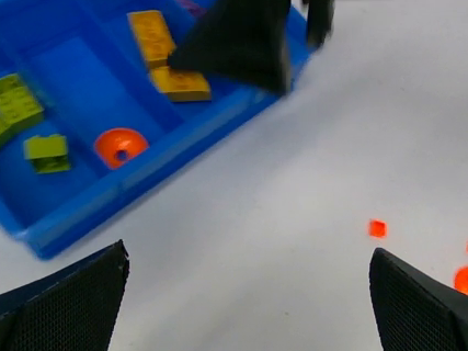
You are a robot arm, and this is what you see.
Input: If a robot told to pick up whichever of the green brick near (19, 108) or the small orange brick near (377, 227) is on the right grabbed the wrong one, which did it grab?
Output: the green brick
Input: If a robot told to pick up whichever of the green brick near (19, 108) or the small orange brick near (377, 227) is on the right grabbed the wrong one, which did it grab?
Output: the green brick
